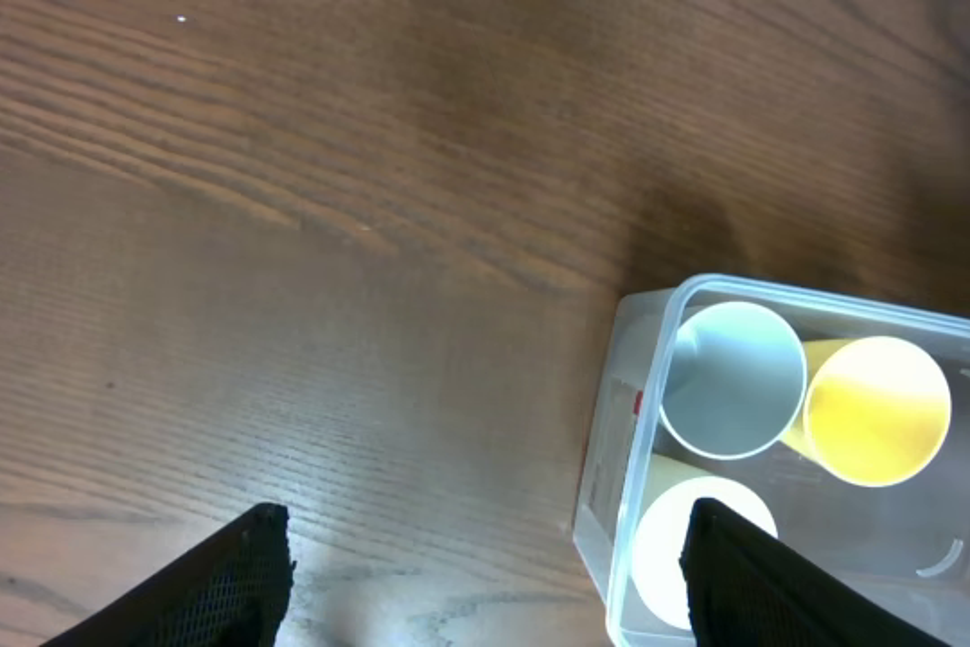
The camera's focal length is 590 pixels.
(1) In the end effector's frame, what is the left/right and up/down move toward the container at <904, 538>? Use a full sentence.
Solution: The end effector points straight at the container after shifting 299 millimeters to the right and 239 millimeters down.
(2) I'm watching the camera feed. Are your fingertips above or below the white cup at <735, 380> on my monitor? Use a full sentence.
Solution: In the 2D image, the fingertips are below the white cup at <735, 380>.
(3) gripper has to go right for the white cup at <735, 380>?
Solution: yes
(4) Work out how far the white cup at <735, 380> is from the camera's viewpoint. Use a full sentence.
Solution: Along the camera's viewing axis, the white cup at <735, 380> is 324 millimeters out.
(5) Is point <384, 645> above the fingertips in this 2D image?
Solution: No.
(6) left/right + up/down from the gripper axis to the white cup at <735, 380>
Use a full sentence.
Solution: To center the white cup at <735, 380> on the tool axis, the gripper moves 145 millimeters to the right and 99 millimeters down.
